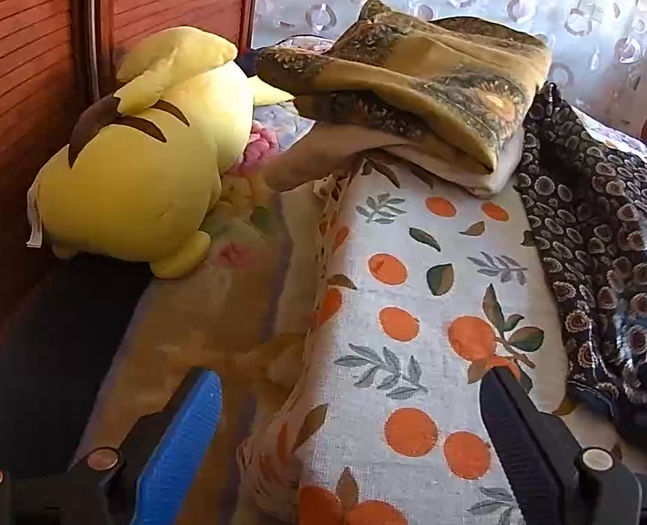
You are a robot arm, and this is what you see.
So how far away from us is point <6, 122> in this picture? Answer: 41.0 cm
Point <57, 17> and point <451, 437>: which is further from the camera? Answer: point <57, 17>
What is the depth value of point <402, 33>? Answer: 32.6 cm
What is the distance between point <57, 17> and point <451, 437>, measured point to point? Answer: 63.9 cm
Which object has the greater depth, point <253, 346> or point <357, 270>? Answer: point <253, 346>
Please give distance of point <357, 270> from point <402, 33>. Answer: 24.1 cm
